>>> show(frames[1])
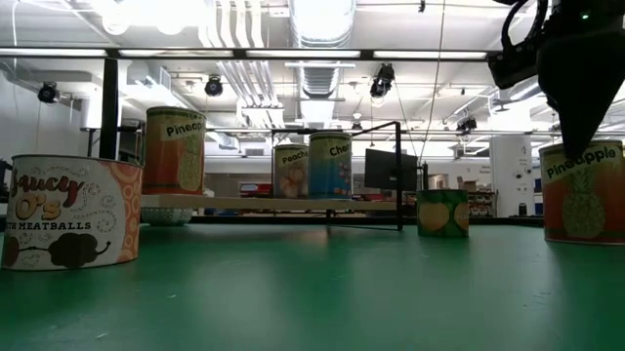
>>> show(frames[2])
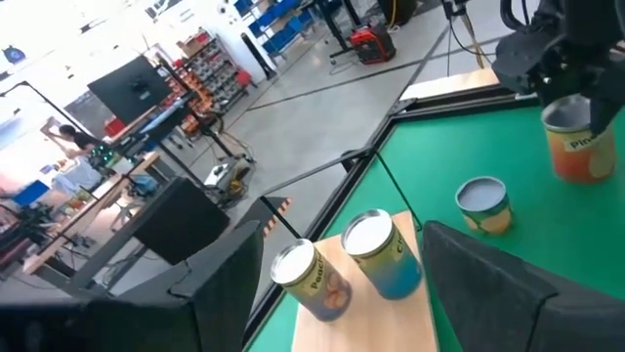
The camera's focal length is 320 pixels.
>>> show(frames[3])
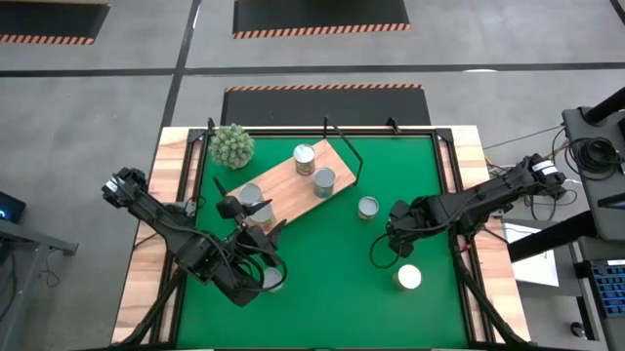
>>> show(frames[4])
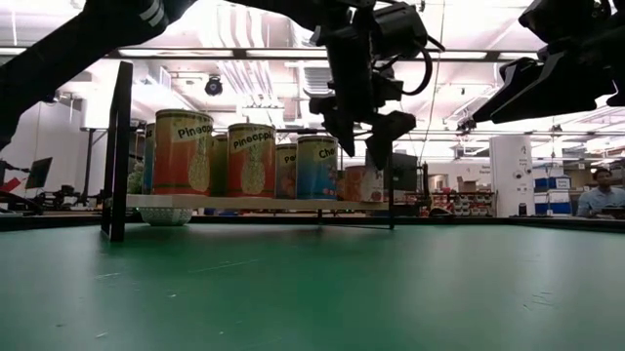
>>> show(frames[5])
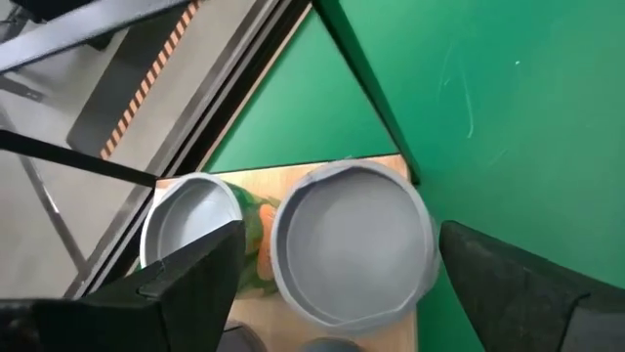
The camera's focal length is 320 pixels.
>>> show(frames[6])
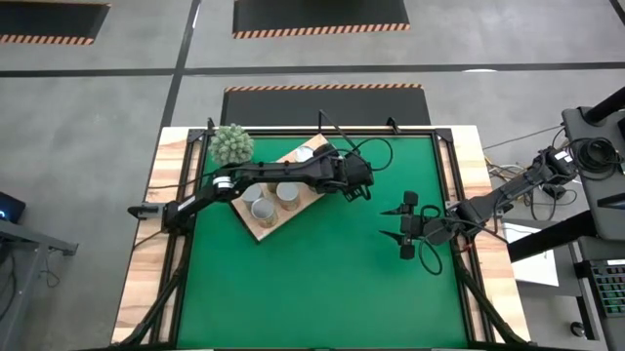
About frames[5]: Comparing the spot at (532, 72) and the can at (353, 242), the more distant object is the spot at (532, 72).
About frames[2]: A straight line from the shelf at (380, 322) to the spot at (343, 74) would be 13.0 feet long.
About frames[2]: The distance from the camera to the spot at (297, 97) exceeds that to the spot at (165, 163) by 4.4 feet.
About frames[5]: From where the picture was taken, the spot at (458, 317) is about 0.6 feet away.
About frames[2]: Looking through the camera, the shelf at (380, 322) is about 1.3 feet away.
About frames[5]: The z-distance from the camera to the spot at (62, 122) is 6.7 feet.
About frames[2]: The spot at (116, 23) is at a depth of 13.6 feet.
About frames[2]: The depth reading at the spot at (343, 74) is 13.2 feet.
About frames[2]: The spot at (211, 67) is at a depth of 17.4 feet.
